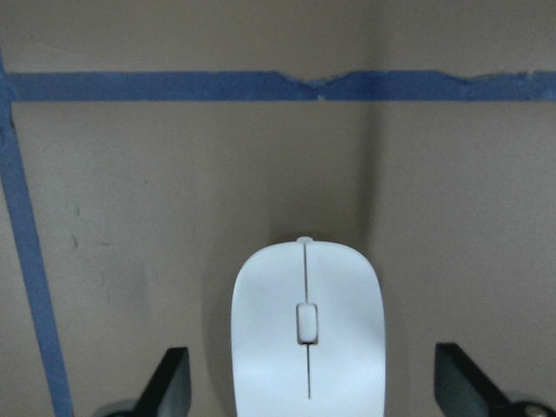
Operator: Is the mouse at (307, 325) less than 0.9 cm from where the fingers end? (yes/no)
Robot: no
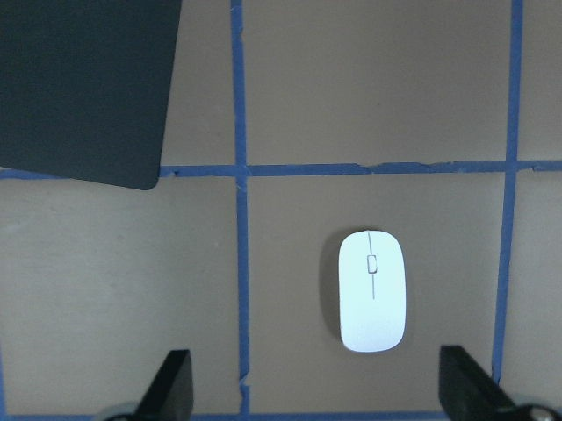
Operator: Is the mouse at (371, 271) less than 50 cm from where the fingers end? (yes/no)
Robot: yes
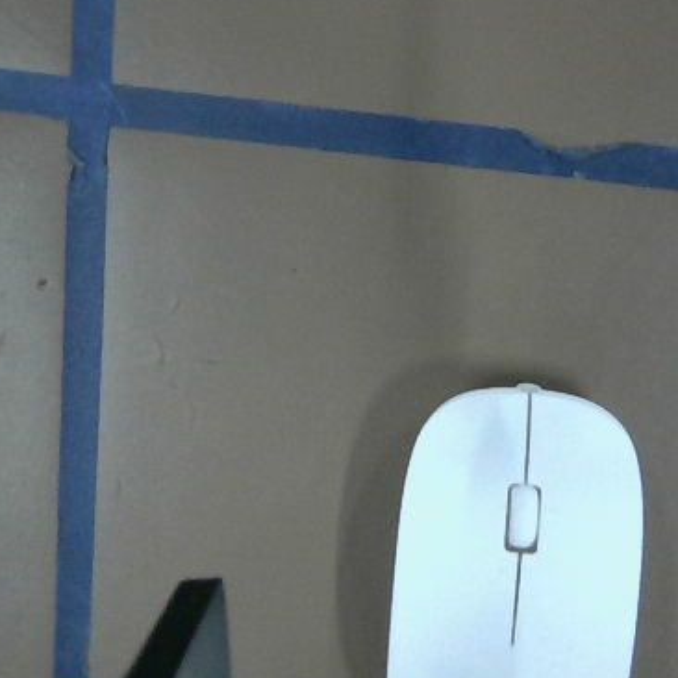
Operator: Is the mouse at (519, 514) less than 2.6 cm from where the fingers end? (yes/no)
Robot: no
